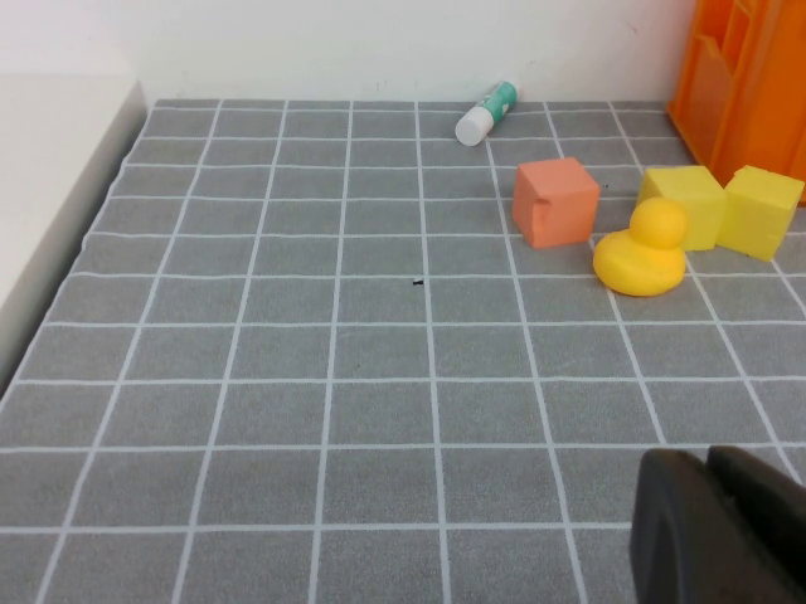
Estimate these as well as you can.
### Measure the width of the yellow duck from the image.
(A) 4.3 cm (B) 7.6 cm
(A)

